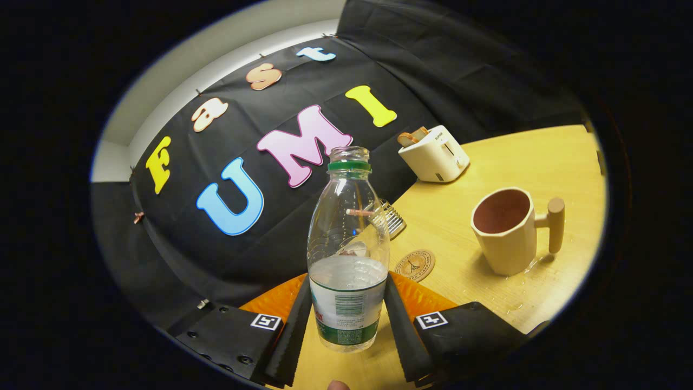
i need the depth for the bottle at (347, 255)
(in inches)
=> Depth: 4.2 inches.
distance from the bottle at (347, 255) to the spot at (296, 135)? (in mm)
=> That's roughly 750 millimetres.
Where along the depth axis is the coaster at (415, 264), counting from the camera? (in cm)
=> Roughly 32.0 centimetres.
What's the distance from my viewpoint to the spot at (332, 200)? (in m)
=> Close to 0.115 metres.
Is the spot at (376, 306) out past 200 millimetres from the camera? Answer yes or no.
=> no
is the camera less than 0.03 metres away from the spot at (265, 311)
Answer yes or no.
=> no
